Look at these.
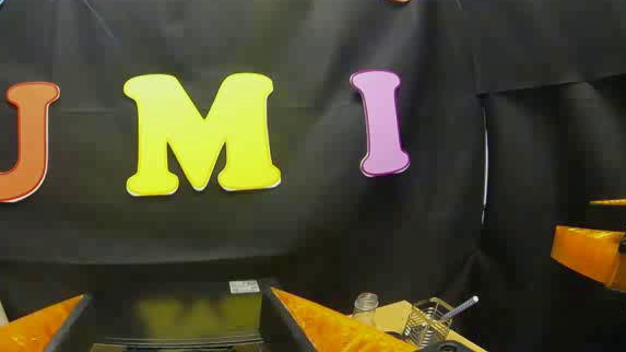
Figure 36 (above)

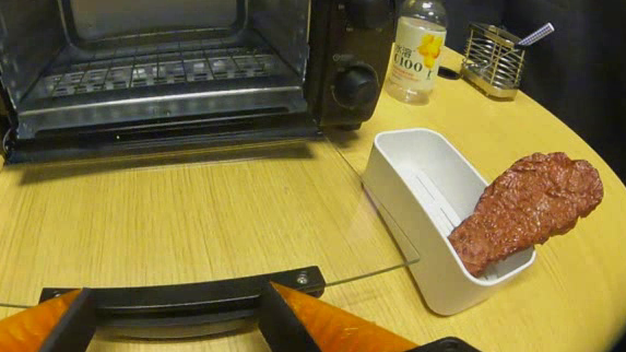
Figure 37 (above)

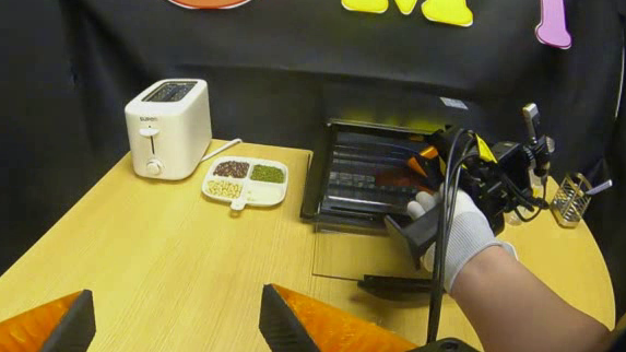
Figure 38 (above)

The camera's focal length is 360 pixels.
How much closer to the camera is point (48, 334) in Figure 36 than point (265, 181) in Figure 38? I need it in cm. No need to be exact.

53

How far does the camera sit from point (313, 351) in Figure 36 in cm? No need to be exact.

10

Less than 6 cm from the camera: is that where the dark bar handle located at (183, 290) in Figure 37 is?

no

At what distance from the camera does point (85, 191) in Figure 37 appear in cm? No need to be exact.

22

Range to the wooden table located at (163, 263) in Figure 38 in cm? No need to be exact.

43

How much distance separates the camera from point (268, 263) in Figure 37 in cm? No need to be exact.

21

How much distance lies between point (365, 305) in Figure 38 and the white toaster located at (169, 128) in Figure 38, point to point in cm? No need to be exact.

43

